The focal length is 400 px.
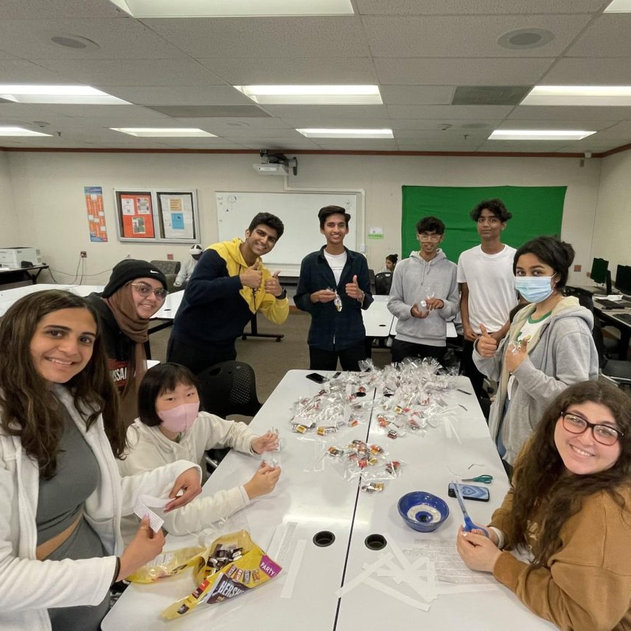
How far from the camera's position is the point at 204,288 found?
2313 mm

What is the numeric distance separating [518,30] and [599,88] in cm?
159

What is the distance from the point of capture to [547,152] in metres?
5.67

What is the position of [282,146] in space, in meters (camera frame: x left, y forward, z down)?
(0.48, 5.81, -2.48)

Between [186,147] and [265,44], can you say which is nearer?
[265,44]

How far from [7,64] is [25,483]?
2.99 m

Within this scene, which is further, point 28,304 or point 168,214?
point 168,214

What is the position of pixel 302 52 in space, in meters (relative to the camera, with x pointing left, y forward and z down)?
(0.07, 2.29, -1.52)

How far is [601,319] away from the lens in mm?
4231

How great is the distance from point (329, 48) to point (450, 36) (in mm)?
649

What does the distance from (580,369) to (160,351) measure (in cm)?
483

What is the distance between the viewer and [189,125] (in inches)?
177

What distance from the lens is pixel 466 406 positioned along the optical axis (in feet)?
6.97

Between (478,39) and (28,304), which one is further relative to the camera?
(478,39)

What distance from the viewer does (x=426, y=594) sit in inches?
41.3

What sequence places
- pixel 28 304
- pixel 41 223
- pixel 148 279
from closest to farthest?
1. pixel 28 304
2. pixel 148 279
3. pixel 41 223

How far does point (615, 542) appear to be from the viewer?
0.89 m

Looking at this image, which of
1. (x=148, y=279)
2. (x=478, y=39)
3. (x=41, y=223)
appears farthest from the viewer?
(x=41, y=223)

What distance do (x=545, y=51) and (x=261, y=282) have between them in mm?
2066

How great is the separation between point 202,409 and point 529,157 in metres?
5.93

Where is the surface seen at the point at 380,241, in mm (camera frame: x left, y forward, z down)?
(-1058, 6430, -1192)

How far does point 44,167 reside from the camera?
675 cm

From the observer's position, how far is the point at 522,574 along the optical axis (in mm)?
1040
